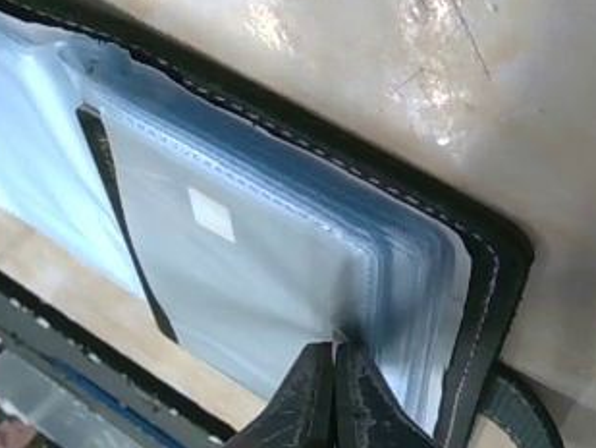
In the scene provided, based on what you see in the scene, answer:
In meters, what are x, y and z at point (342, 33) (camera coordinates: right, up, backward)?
(0.006, 0.023, -0.101)

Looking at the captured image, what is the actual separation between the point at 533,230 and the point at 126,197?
0.078 meters

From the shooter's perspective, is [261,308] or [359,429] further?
[261,308]

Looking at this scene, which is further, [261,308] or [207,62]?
[261,308]

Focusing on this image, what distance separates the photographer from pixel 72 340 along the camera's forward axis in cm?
40.2

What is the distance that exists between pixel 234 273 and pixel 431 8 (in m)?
0.073

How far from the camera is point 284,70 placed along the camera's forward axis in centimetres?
11.6

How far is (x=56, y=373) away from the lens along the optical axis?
47.3 centimetres

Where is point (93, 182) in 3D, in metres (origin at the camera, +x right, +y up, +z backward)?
(-0.039, 0.008, -0.163)

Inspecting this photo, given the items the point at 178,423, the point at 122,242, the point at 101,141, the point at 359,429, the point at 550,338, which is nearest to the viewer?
the point at 359,429

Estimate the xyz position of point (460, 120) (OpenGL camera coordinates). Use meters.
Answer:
(0.020, 0.012, -0.099)

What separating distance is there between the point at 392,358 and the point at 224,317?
0.044 m

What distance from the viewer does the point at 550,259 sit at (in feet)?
0.358

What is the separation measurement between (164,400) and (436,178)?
0.938ft

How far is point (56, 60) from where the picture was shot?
0.137 meters

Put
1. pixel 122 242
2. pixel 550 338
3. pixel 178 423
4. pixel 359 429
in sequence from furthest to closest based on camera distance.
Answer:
pixel 178 423
pixel 122 242
pixel 550 338
pixel 359 429

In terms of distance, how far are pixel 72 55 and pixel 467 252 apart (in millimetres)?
70

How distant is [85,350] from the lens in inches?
15.62

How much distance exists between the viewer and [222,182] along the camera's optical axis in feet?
0.416

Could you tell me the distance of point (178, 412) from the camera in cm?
37.1

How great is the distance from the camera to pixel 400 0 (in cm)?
9.1

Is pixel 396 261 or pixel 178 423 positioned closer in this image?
pixel 396 261

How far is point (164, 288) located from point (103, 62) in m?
0.059
